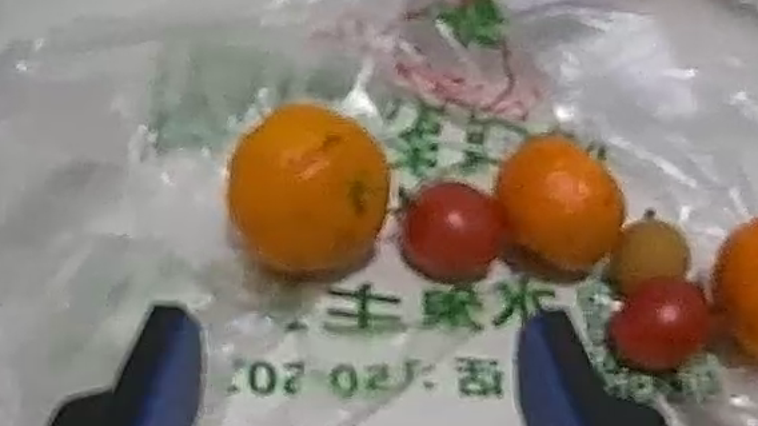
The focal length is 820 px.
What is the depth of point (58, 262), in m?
0.21
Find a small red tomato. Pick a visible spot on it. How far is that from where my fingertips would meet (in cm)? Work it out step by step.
Where the fingertips would meet: pixel (349, 339), depth ~ 13.1 cm
Small red tomato: pixel (453, 229), depth ~ 22.4 cm
Forward = object depth - fingertip depth = 22.4 - 13.1 = 9.3 cm
Right of the fingertips ~ 2.9 cm
Down from the fingertips ~ -0.6 cm
Straight-line distance = sqrt(forward**2 + right**2 + down**2) = sqrt(9.3**2 + 2.9**2 + (-0.6)**2) = 9.8 cm
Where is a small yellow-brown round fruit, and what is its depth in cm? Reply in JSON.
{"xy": [650, 253], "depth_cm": 22.8}
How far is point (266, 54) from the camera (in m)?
0.26
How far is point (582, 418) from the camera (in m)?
0.09
